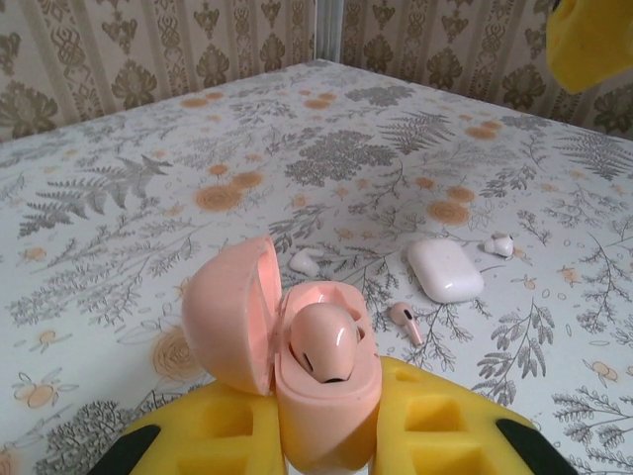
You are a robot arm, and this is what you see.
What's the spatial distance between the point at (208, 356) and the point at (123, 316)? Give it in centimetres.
22.1 cm
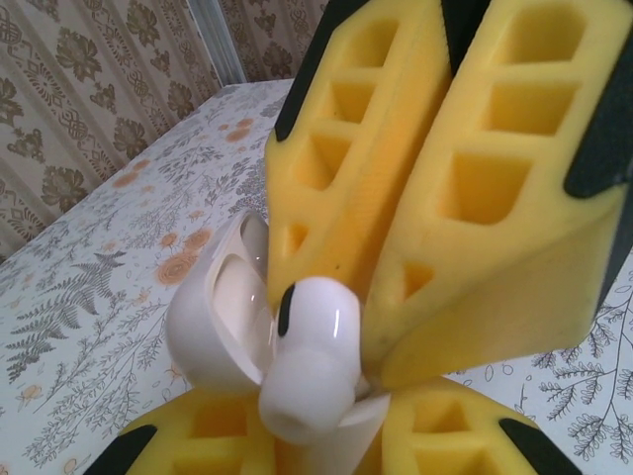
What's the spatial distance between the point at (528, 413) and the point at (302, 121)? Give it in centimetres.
22.0 cm
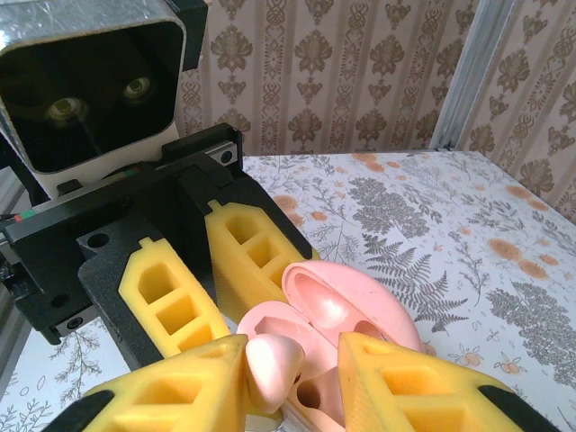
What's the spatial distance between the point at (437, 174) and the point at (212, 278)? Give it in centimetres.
57.1 cm
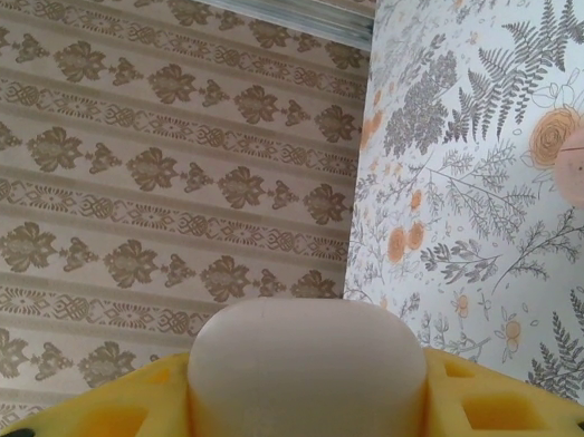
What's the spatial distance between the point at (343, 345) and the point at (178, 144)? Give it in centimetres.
63.2 cm
